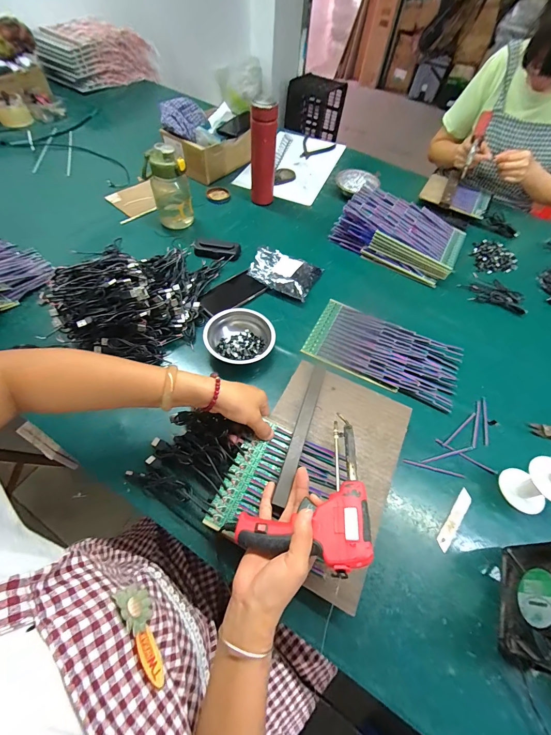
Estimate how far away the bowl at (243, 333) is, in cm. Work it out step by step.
Endpoints: (202, 336), (275, 336)
Real span ~ 14.0 cm
Span in pixels = 275 - 202 = 73 px
Focal length ~ 300 px
Distance from the camera = focal length * real span / span in pixels = 300 * 14.0 / 73 = 57.5 cm
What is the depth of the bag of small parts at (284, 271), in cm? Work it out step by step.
Endpoints: (250, 262), (312, 288)
Real span ~ 15.3 cm
Span in pixels = sqrt((312 - 250)**2 + (288 - 262)**2) = 67 px
Distance from the camera = focal length * real span / span in pixels = 300 * 15.3 / 67 = 68.5 cm
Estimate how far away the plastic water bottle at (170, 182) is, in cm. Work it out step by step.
Endpoints: (159, 143), (174, 230)
Real span ~ 21.7 cm
Span in pixels = sqrt((174 - 159)**2 + (230 - 143)**2) = 88 px
Distance from the camera = focal length * real span / span in pixels = 300 * 21.7 / 88 = 74.0 cm
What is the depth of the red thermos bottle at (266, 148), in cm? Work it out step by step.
Endpoints: (264, 103), (264, 206)
Real span ~ 26.4 cm
Span in pixels = 206 - 103 = 103 px
Distance from the camera = focal length * real span / span in pixels = 300 * 26.4 / 103 = 76.9 cm
